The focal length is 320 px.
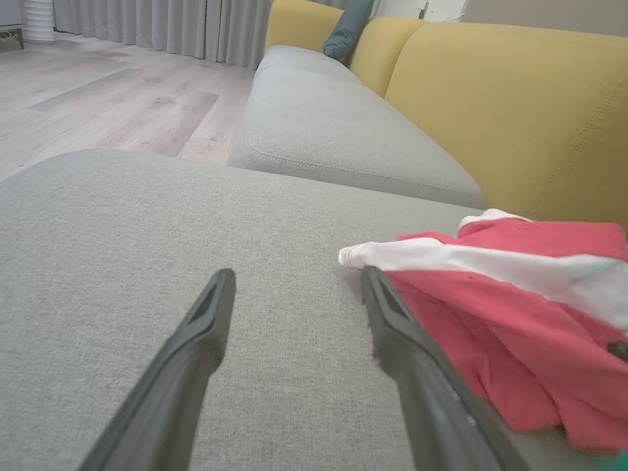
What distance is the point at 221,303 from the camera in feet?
0.283

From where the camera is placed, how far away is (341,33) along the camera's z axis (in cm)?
222.6

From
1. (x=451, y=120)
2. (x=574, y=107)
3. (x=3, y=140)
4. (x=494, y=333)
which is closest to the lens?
(x=494, y=333)

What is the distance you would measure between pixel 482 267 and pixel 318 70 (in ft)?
5.102

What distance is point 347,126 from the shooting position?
0.754 metres

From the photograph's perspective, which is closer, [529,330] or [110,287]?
[529,330]

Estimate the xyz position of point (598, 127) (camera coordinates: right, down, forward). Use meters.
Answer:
(0.505, -0.192, 0.581)

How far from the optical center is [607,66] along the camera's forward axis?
57.2 centimetres

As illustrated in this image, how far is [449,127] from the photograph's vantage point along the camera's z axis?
3.227 ft

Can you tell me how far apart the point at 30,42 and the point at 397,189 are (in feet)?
10.805

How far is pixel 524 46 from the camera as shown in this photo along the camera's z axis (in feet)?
2.546

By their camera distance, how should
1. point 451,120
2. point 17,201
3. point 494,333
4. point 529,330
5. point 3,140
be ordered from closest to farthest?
point 529,330 < point 494,333 < point 17,201 < point 451,120 < point 3,140

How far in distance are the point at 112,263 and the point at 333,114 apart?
70.2cm

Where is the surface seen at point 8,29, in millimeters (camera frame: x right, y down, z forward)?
(-2086, -1421, 2008)

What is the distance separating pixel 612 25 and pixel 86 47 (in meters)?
3.423

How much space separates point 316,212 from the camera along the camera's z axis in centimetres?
36.3

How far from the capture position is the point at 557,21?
3.472 feet

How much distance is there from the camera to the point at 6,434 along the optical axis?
0.444 feet

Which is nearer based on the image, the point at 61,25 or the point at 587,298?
the point at 587,298

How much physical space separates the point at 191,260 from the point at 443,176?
1.982 ft

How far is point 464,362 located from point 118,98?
2.077m

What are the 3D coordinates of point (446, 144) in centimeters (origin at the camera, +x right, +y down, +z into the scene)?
(39.2, -27.1, 97.8)

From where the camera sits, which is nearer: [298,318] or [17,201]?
[298,318]
